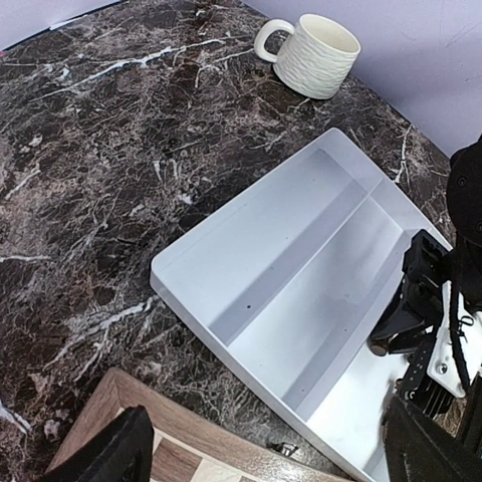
- the white mug at pixel (317, 54) position wrt fingertips: Right: 0.065 metres; up: 0.145 metres; forward: 0.381 metres
- side offset from the fingertips to the white divided tray at pixel (284, 280): Right: 0.017 metres
- sensor-to-white divided tray at pixel (284, 280) distance: 0.302 metres
